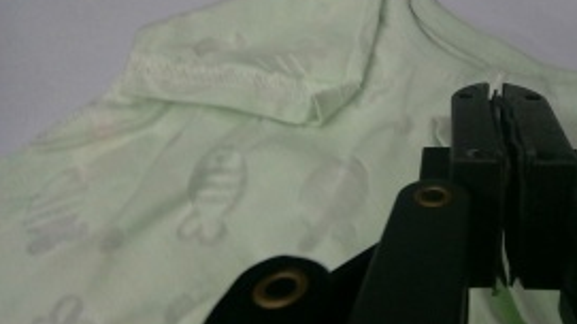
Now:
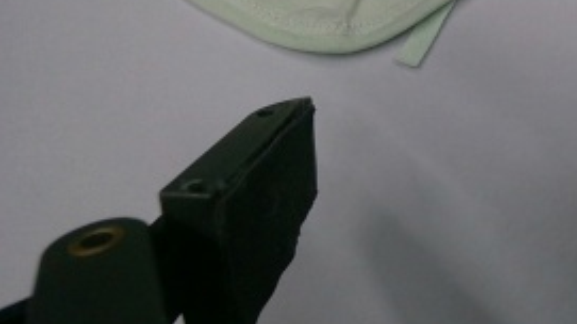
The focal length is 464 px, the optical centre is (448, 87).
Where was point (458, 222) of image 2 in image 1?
out of view
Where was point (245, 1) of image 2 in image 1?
out of view
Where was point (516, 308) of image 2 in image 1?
out of view
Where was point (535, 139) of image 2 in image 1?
out of view
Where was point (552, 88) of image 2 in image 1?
out of view
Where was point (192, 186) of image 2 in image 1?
on the gripper
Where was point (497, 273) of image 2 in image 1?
out of view
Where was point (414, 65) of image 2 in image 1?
out of view
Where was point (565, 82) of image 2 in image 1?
out of view
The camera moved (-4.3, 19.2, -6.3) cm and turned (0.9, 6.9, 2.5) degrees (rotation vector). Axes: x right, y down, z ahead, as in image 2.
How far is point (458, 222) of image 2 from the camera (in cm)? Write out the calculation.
Same point in image 1: out of view, so can't triangulate
Depth by eye ~ 11.4 cm
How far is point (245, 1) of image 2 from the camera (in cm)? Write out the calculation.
Same point in image 1: out of view, so can't triangulate
Depth by eye ~ 14.7 cm
